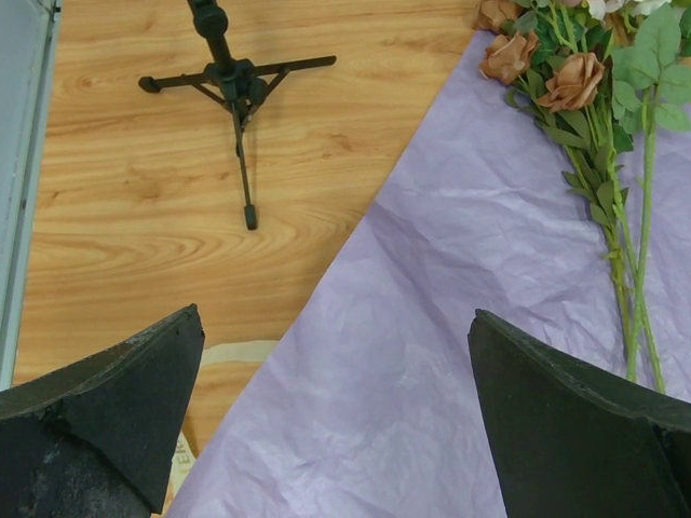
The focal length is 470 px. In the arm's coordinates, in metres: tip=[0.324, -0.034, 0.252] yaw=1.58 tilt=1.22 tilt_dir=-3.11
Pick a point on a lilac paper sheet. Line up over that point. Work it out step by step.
Lilac paper sheet: pixel (349, 439)
Where the gripper would land: (350, 374)
Error right in the picture ≈ 0.000 m
Error up in the picture ≈ -0.042 m
Picture right, in the arm's axes = (cos(yaw), sin(yaw)) = (cos(1.58), sin(1.58)) = (-0.009, 1.000)
Picture up, in the arm's axes = (-sin(yaw), cos(yaw)) = (-1.000, -0.009)
Move = error right × picture right + error up × picture up = 0.000 × (-0.009, 1.000) + (-0.042) × (-1.000, -0.009) = (0.042, 0.000) m
New position = tip + move = (0.324, -0.034) + (0.042, 0.000) = (0.366, -0.034) m
Length of the move = √(0.042² + 0.000²) = 0.042 m
Already lined up (within 0.02 m)? 0.042 ≥ 0.02, so no
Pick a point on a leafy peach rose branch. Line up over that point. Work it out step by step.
Leafy peach rose branch: pixel (593, 107)
Where the gripper would land: (350, 374)
Error right in the picture ≈ 0.203 m
Error up in the picture ≈ 0.219 m
Picture right, in the arm's axes = (cos(yaw), sin(yaw)) = (cos(1.58), sin(1.58)) = (-0.009, 1.000)
Picture up, in the arm's axes = (-sin(yaw), cos(yaw)) = (-1.000, -0.009)
Move = error right × picture right + error up × picture up = 0.203 × (-0.009, 1.000) + 0.219 × (-1.000, -0.009) = (-0.221, 0.201) m
New position = tip + move = (0.324, -0.034) + (-0.221, 0.201) = (0.103, 0.167) m
Length of the move = √((-0.221)² + 0.201²) = 0.299 m
Already lined up (within 0.02 m)? 0.299 ≥ 0.02, so no
